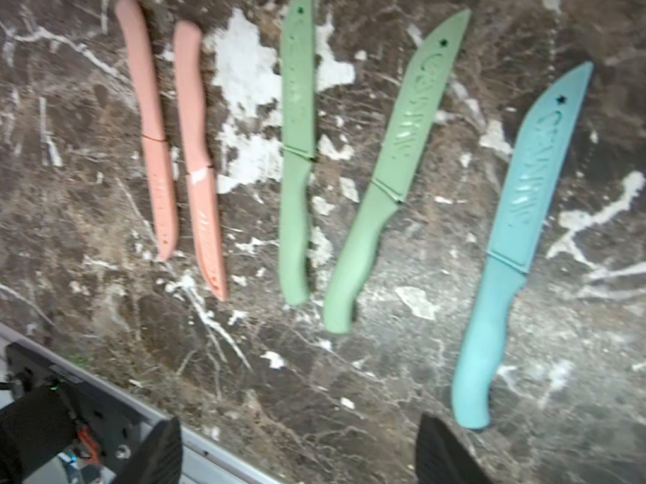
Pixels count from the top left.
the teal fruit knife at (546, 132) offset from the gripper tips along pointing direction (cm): 11
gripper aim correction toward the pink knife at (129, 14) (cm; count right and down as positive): -11, -7
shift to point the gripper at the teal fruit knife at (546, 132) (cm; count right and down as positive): 11, -3
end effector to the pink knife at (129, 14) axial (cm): 24
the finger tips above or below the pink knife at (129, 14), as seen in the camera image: below
